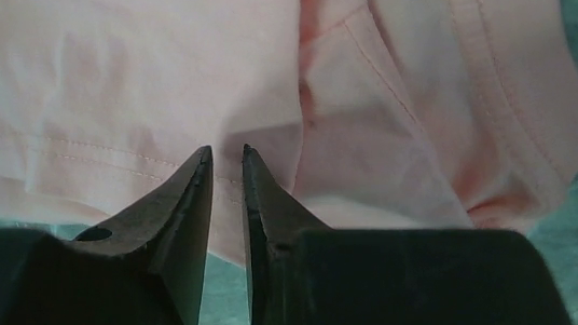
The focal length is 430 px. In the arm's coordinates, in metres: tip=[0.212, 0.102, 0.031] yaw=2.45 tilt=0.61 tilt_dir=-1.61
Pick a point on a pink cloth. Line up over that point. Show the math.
Pink cloth: pixel (105, 12)
Spot straight below the gripper: (231, 151)
Gap right in the image ~ -0.059 m
Gap up in the image ~ 0.043 m
Image right, in the arm's axes = (cos(yaw), sin(yaw)) = (cos(2.45), sin(2.45)) = (-0.770, 0.638)
Image up, in the arm's axes = (-sin(yaw), cos(yaw)) = (-0.638, -0.770)
Move = gap right * image right + gap up * image up = -0.059 * (-0.770, 0.638) + 0.043 * (-0.638, -0.770) = (0.018, -0.071) m
Target = tip + move = (0.212, 0.102) + (0.018, -0.071) = (0.230, 0.031) m
Distance to move = sqrt(0.018**2 + (-0.071)**2) = 0.073 m
Lined up before moving (within 0.02 m)? 0.073 >= 0.02, so no
